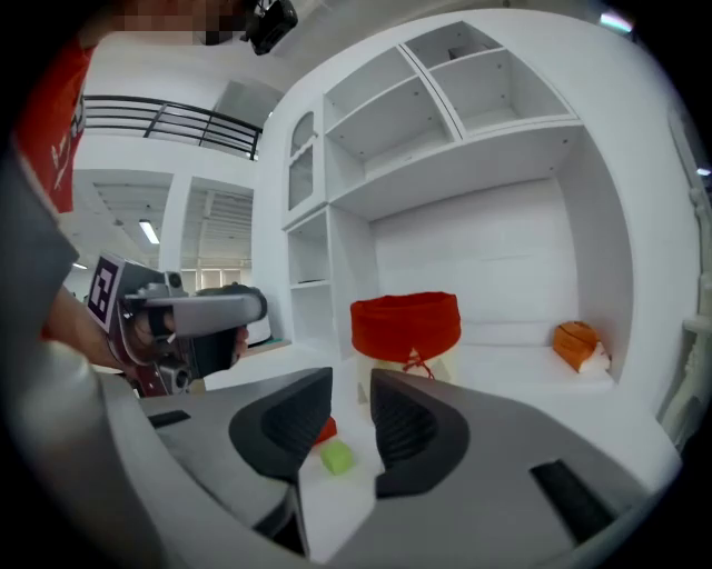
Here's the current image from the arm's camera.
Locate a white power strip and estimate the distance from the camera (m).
White power strip not found.

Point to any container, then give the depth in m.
(407, 325), 0.186 m

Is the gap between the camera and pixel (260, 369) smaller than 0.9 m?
Yes.

